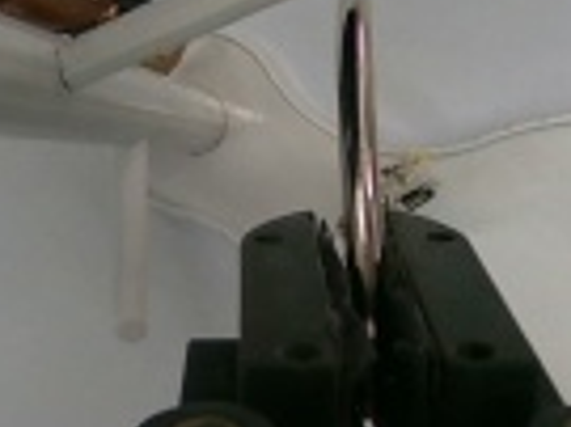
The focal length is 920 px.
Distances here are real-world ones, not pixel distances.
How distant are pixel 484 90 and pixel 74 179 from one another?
0.134m

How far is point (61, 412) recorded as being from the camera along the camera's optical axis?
1.011 ft

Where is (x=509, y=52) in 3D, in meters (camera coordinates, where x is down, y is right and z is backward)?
(-0.048, 0.067, -0.278)

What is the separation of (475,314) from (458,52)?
0.206 meters

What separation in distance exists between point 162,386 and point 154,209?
0.059 m

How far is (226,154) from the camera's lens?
0.290m

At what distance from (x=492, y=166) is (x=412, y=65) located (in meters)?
0.039

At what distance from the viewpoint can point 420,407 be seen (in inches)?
3.19

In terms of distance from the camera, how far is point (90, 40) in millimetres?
147

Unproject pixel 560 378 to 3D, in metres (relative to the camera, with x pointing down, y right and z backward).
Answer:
(0.050, 0.083, -0.278)

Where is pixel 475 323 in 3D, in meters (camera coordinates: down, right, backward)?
(0.010, 0.017, -0.084)

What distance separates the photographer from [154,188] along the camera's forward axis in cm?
29.4

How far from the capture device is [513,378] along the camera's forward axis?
7.8 centimetres

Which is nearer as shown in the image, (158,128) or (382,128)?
(158,128)

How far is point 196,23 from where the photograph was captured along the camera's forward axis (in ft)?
0.431

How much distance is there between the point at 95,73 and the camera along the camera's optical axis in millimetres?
150

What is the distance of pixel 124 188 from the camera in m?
0.215

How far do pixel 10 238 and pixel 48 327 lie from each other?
0.107ft

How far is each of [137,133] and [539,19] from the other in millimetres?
134
